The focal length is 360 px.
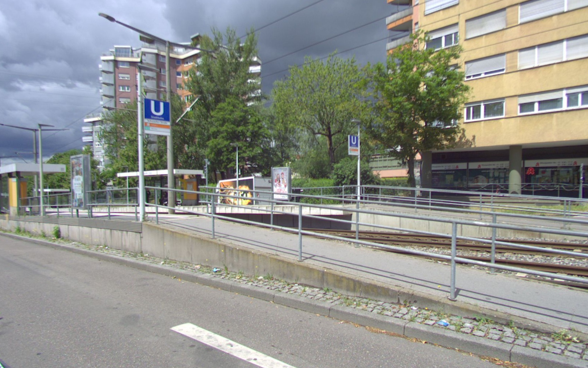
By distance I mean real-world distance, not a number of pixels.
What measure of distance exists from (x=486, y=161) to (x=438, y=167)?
359cm

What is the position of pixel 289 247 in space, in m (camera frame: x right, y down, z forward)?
(-0.09, 1.16, 6.76)

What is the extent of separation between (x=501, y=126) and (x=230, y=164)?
3743cm

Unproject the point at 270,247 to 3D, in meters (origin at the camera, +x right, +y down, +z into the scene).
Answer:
(-0.45, 1.15, 6.74)

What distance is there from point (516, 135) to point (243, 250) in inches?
884

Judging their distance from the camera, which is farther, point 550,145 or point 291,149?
point 291,149

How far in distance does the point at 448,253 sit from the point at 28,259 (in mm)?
11328

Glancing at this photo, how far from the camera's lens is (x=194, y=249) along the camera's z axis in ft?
24.8

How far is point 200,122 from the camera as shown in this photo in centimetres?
5493

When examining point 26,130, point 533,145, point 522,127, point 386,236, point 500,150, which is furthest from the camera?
point 26,130

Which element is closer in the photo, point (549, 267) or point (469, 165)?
point (549, 267)

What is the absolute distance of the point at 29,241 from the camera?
14901mm

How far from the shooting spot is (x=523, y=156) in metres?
25.7

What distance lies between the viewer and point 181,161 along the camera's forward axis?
190ft

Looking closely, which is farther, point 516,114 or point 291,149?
point 291,149

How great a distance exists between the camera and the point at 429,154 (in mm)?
27334

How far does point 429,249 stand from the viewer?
997 cm

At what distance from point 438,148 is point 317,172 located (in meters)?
29.0

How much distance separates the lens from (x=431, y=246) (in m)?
10.8

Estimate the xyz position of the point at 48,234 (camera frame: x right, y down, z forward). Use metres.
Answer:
(-10.29, 2.06, 15.14)

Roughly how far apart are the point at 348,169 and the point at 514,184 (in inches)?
445

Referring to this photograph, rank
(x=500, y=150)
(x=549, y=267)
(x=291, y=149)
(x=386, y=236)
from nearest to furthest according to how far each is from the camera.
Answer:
(x=549, y=267) < (x=386, y=236) < (x=500, y=150) < (x=291, y=149)

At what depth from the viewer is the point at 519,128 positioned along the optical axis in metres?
22.7
